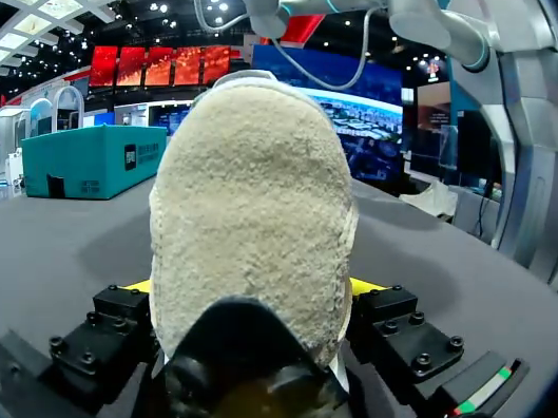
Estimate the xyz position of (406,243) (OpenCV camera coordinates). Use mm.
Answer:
(161, 45, 246)

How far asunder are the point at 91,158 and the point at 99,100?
19.252ft

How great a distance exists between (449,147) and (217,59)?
4.92 meters

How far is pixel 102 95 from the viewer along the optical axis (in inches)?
144.55

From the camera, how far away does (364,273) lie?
187 mm

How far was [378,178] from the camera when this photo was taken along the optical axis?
2568mm

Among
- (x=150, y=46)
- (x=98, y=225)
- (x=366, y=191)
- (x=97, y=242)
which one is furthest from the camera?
(x=150, y=46)

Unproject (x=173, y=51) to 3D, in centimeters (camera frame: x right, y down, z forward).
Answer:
(-245.7, -372.6, 387.6)

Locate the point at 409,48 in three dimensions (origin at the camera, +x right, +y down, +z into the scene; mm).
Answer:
(3038, -3525, 3386)

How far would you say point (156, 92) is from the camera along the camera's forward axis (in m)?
4.12

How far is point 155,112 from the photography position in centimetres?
420.6

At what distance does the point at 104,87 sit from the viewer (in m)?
3.62

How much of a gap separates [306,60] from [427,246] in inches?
94.50

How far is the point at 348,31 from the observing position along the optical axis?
3539 millimetres

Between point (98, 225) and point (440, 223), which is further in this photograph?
point (440, 223)

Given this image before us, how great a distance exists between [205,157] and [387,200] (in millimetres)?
467

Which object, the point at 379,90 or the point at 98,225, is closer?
the point at 98,225

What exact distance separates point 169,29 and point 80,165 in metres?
5.76

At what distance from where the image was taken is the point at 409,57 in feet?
12.13

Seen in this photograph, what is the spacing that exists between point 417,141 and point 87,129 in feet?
18.05

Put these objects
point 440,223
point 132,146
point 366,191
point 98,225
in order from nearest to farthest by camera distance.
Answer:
point 98,225
point 440,223
point 132,146
point 366,191

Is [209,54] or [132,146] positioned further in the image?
[209,54]

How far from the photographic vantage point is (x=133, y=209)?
297 millimetres
